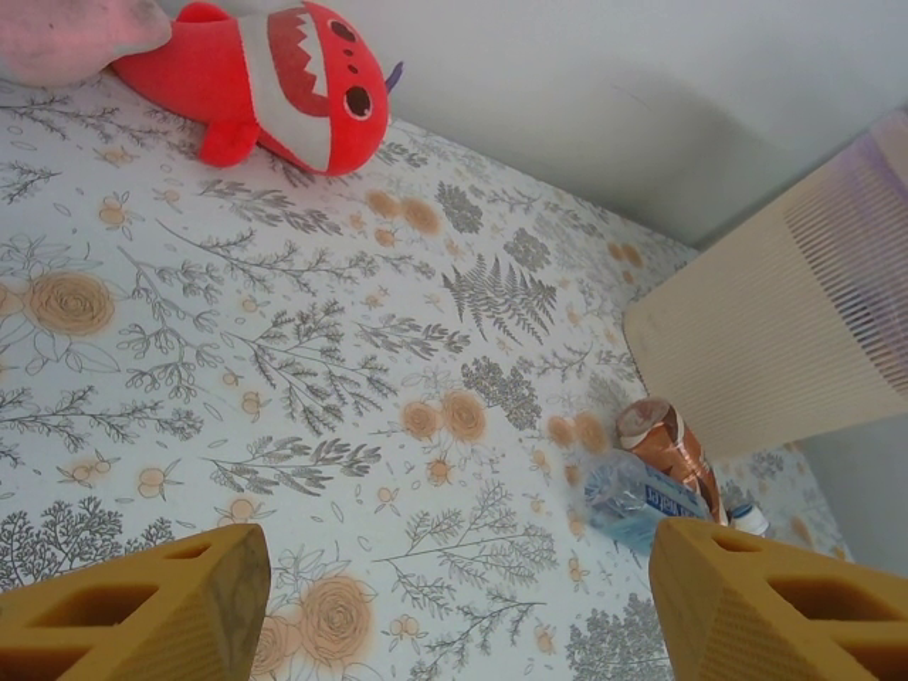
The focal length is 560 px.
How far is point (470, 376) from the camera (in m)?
0.453
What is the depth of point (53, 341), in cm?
28.3
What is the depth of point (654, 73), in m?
0.645
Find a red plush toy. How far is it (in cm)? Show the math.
Pixel: (288, 78)
Opposite edges: (116, 72), (388, 93)
Span in the image = sqrt((388 - 116)^2 + (93 - 72)^2) = 273 px
Real span: about 18.4 cm
Depth = focal length * real span / span in the image = 560 * 18.4 / 273 = 37.7 cm
